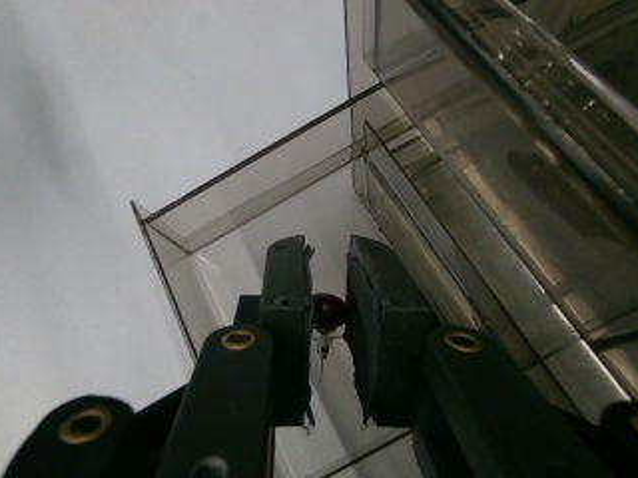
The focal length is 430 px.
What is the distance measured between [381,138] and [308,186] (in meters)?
0.026

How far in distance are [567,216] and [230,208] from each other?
82 mm

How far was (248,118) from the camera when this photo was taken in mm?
195

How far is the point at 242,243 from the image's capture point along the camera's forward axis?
17.3 centimetres

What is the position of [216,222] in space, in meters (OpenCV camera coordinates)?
(-0.030, -0.005, 0.124)

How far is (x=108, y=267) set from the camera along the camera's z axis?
176 mm

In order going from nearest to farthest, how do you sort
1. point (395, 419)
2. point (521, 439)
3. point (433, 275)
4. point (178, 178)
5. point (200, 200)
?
point (521, 439) → point (395, 419) → point (200, 200) → point (433, 275) → point (178, 178)

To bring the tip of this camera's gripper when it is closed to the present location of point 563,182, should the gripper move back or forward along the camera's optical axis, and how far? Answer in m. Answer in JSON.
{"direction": "back", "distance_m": 0.048}

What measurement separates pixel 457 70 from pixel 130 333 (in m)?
0.148

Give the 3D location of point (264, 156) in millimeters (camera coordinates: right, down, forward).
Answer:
(-14, -21, 110)

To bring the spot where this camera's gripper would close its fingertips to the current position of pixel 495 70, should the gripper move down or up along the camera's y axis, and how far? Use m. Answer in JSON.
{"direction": "up", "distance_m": 0.031}

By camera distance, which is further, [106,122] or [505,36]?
[106,122]

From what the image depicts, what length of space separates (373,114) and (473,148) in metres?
0.040

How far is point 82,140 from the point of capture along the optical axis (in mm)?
203

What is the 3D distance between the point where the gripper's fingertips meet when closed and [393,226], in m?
0.055

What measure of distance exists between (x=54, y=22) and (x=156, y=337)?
0.658 ft

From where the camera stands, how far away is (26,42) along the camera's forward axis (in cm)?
23.3

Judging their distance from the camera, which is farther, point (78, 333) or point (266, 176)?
point (78, 333)

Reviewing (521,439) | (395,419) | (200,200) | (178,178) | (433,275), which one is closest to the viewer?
(521,439)

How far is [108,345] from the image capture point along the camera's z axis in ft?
0.535

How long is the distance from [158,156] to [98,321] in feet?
0.254

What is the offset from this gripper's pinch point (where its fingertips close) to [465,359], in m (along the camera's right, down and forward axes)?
(0.022, 0.011, -0.048)

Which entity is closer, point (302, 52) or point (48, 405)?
point (48, 405)

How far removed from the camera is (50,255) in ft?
0.594

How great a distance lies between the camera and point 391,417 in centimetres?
7.4

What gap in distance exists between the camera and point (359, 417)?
145mm

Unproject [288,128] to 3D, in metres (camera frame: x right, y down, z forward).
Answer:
(-0.014, -0.049, 0.191)
